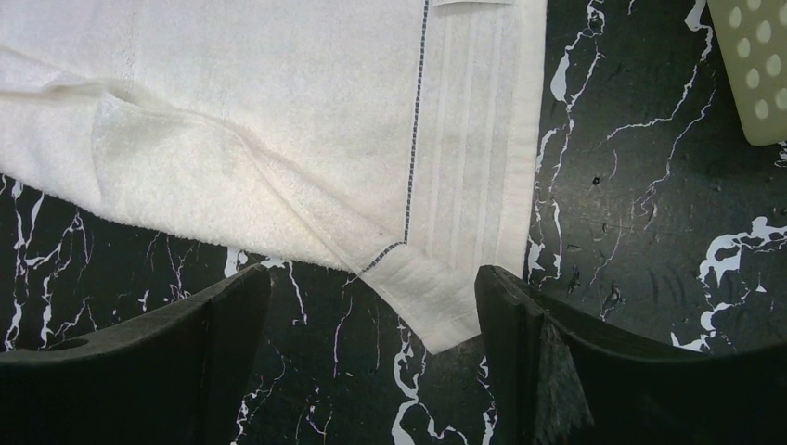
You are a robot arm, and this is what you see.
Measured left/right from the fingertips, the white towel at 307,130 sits 4.6 cm left.
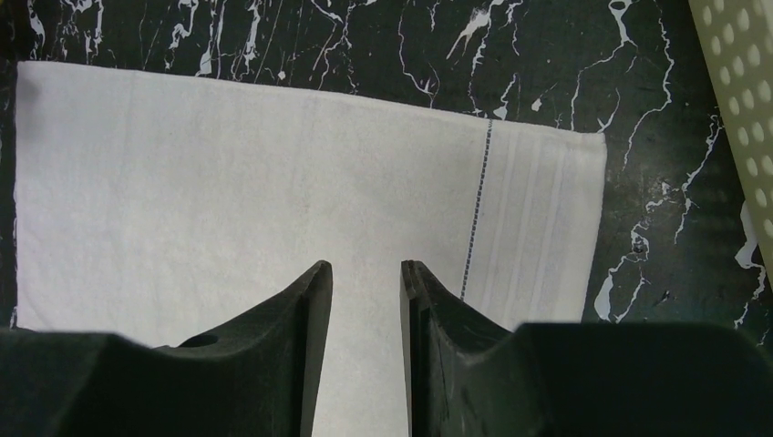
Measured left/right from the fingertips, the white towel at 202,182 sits 14.9 cm left.
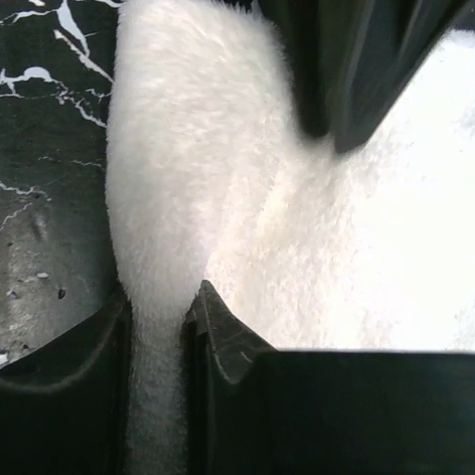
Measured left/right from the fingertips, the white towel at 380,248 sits 8.2 cm right.
